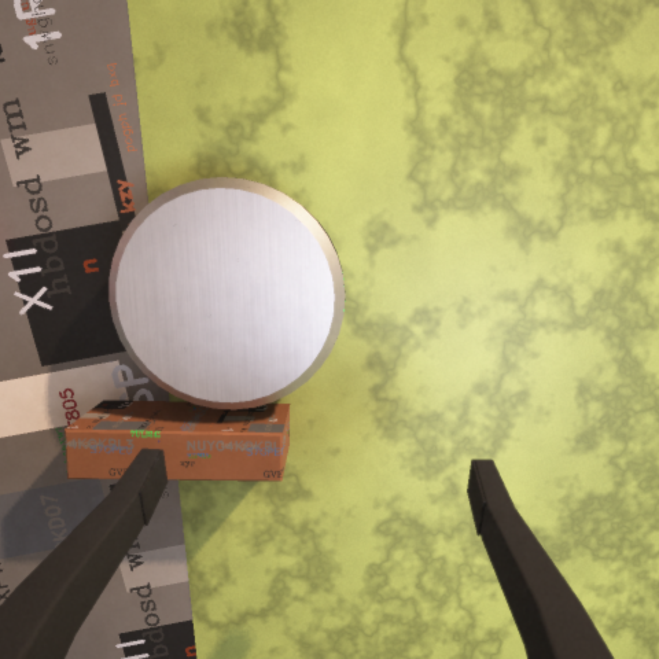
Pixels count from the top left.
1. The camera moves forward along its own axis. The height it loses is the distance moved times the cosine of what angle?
10°
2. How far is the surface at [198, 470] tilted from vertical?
90°
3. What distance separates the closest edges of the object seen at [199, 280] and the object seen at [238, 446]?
0.7 cm
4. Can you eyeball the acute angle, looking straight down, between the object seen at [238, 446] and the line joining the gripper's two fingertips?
0°
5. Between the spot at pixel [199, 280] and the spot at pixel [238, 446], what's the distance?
6.2 cm
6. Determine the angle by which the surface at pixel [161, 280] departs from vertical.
90°
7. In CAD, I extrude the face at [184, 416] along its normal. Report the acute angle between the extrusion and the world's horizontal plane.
0°
